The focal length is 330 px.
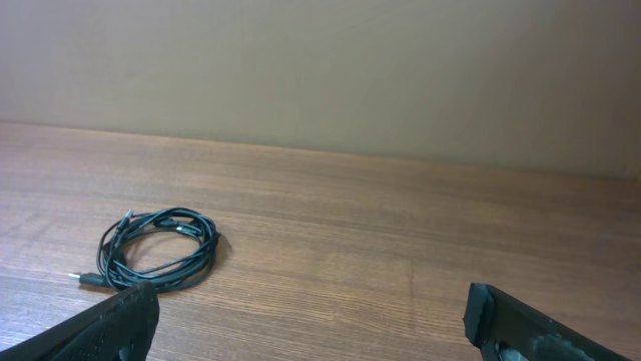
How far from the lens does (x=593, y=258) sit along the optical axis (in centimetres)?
39.3

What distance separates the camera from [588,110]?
549 millimetres

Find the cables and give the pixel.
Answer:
(155, 250)

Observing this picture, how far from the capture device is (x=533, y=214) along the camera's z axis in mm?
474

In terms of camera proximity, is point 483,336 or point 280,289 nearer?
point 483,336

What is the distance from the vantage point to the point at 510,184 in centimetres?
55.2

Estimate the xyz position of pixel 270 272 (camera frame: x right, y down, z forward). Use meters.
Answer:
(-0.050, 0.100, 0.352)

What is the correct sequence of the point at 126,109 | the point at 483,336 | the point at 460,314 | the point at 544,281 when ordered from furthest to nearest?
1. the point at 126,109
2. the point at 544,281
3. the point at 460,314
4. the point at 483,336

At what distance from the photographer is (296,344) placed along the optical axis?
279 mm

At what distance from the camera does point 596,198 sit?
523 millimetres

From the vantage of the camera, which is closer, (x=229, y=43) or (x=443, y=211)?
(x=443, y=211)

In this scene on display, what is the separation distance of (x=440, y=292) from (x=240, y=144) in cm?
45.8

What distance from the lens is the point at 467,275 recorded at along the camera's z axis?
0.360m

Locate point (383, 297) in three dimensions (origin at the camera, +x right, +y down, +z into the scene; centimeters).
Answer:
(6.7, 11.9, 32.8)

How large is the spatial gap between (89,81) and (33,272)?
0.453m

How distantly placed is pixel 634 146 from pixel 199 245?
2.404 ft

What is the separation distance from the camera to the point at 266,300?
0.319 metres

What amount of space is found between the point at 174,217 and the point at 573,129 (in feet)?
2.194
